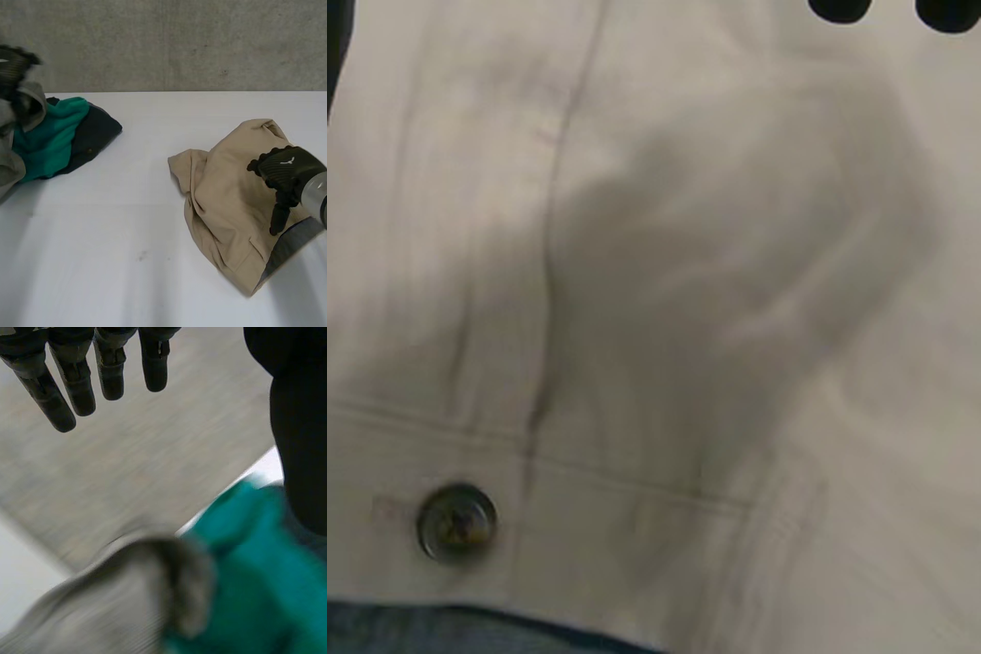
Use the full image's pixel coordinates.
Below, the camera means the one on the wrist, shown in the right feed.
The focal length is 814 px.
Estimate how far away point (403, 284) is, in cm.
19.1
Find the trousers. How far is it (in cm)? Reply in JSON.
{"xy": [828, 274], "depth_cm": 24.6}
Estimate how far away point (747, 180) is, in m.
0.245
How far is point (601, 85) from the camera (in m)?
0.238
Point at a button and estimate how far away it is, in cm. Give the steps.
Location: (455, 521)
Edges: (416, 524), (496, 524)
Size in pixels = 496 - 416 = 80 px
Real size ≈ 1.7 cm
Depth = focal length · real size / size in pixels = 814 · 1.7 / 80 = 17.3 cm
